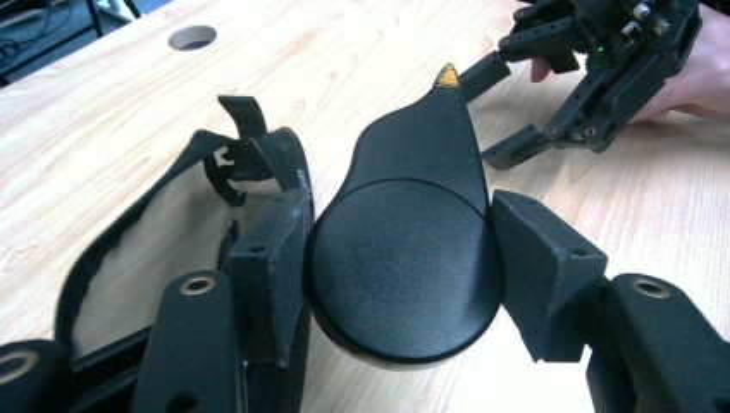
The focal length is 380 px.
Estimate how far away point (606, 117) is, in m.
0.209
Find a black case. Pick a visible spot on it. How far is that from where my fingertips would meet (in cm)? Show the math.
Where the fingertips would meet: pixel (396, 231), depth ≈ 11.4 cm
Black case: pixel (405, 250), depth ≈ 9.1 cm
Forward = object depth − fingertip depth = 9.1 − 11.4 = -2.3 cm
Right of the fingertips ≈ 0.0 cm
Down from the fingertips ≈ 0.3 cm
Total distance = √(forward² + right² + down²) = √((-2.3)² + 0.0² + 0.3²) = 2.3 cm
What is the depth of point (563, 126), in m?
0.221
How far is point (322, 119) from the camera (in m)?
0.310
